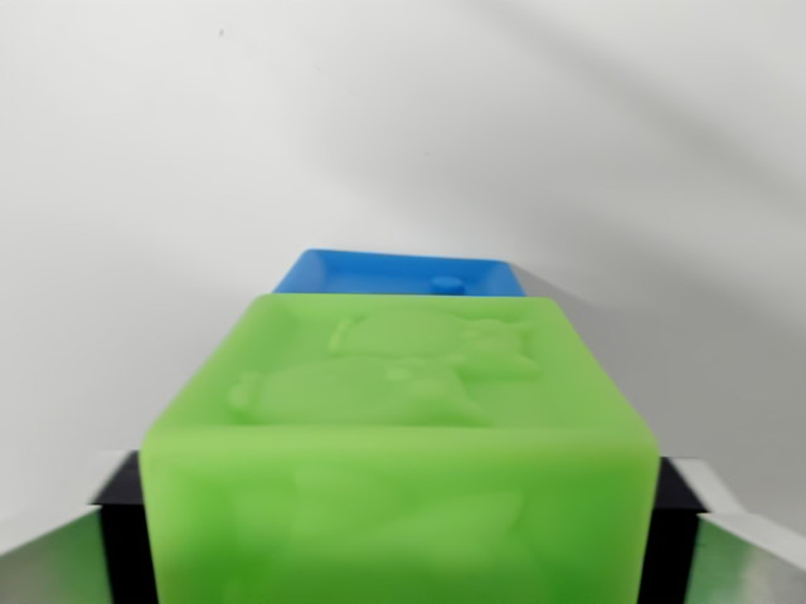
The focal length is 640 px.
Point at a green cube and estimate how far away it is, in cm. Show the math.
Location: (368, 449)
Edges: (142, 449), (656, 449)
Size in the image = 656 - 142 = 514 px
Real size ~ 5.8 cm
Distance from the camera = focal length * real size / size in the image = 640 * 5.8 / 514 = 7.2 cm
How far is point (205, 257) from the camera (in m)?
0.163
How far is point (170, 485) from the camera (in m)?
0.072
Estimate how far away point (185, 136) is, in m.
0.155
